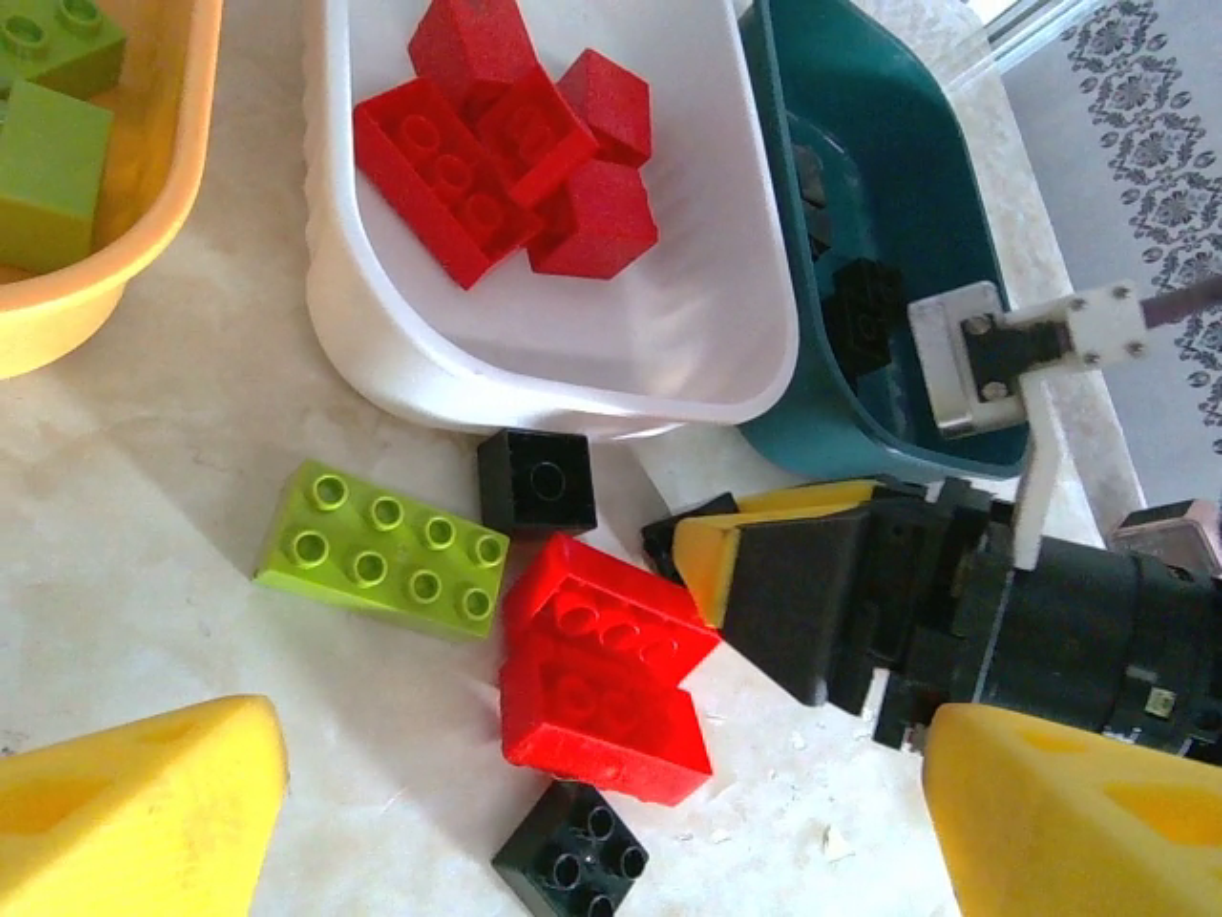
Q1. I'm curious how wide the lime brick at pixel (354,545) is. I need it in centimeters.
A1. Approximately 3.2 centimeters.

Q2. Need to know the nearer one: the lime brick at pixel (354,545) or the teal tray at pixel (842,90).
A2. The lime brick.

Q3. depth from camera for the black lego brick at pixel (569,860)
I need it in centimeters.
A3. Approximately 20.8 centimeters.

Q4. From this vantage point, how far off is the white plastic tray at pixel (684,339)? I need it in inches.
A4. Approximately 11.7 inches.

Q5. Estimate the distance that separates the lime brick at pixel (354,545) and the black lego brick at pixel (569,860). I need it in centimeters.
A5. Approximately 10.6 centimeters.

